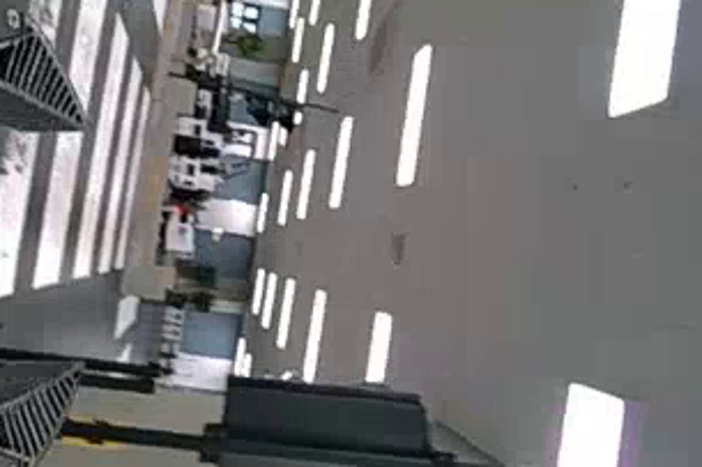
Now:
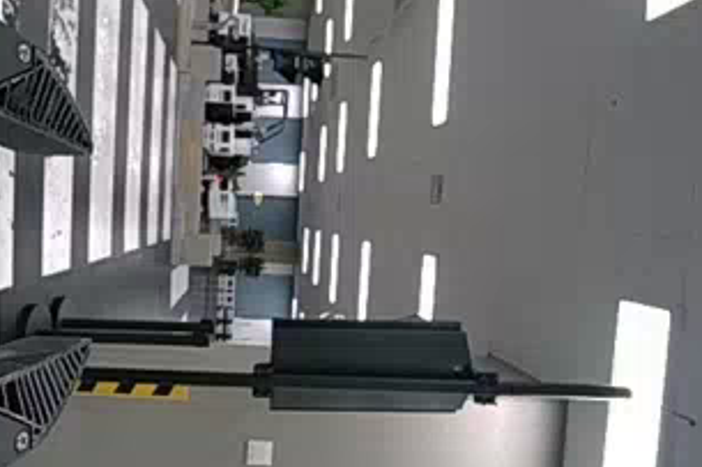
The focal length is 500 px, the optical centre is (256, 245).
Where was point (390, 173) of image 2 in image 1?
[351, 226]
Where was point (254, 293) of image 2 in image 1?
[201, 329]
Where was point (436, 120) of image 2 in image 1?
[402, 181]
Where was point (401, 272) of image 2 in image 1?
[354, 326]
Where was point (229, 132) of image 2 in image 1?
[194, 165]
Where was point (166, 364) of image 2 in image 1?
[105, 409]
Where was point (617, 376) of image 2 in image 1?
[564, 460]
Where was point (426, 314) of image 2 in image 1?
[378, 370]
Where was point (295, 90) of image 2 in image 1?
[264, 133]
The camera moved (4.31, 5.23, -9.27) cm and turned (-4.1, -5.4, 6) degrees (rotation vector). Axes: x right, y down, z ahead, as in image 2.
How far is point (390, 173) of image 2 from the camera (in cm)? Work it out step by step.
In image 1: (351, 226)
Lens distortion: small
Without the rotation = (351, 226) rotated by (4.1, 5.4, -6) degrees = (397, 177)
Disparity in x = 397 - 390 = 7 px, too small to triangulate
Depth ≈ 553.0 cm
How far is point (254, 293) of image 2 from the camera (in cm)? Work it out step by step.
In image 1: (201, 329)
Lens distortion: small
Without the rotation = (201, 329) rotated by (4.1, 5.4, -6) degrees = (256, 295)
Disparity in x = 256 - 254 = 2 px, too small to triangulate
Depth ≈ 966.8 cm
